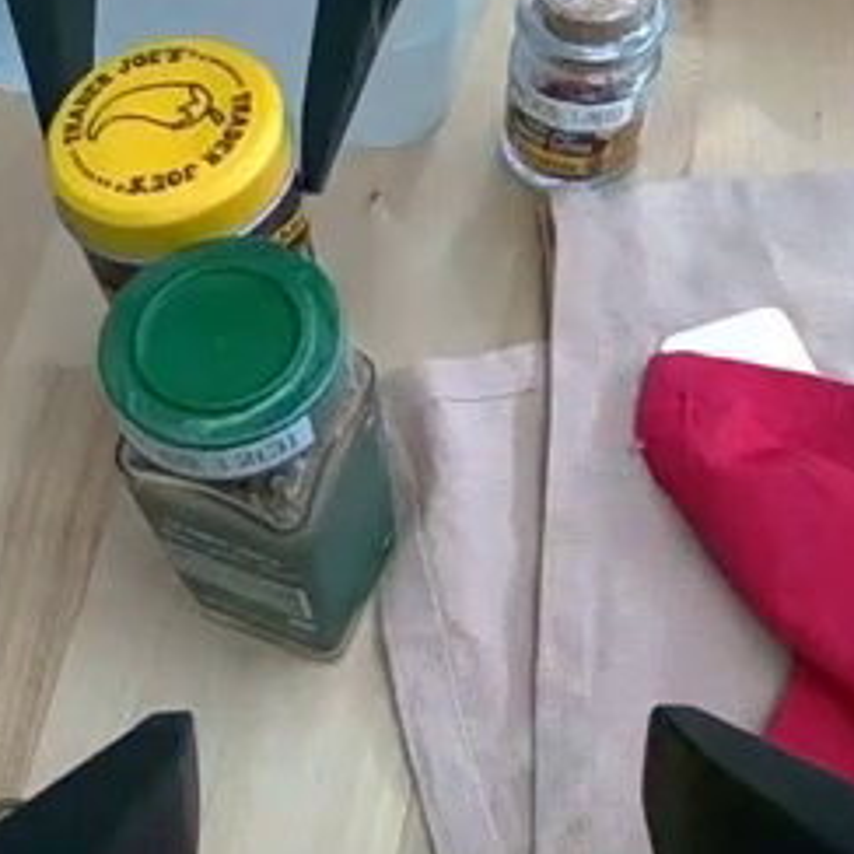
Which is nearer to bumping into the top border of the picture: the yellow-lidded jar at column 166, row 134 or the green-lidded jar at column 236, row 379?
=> The yellow-lidded jar
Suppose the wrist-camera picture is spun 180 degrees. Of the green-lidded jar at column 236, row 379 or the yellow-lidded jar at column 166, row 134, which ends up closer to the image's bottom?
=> The yellow-lidded jar
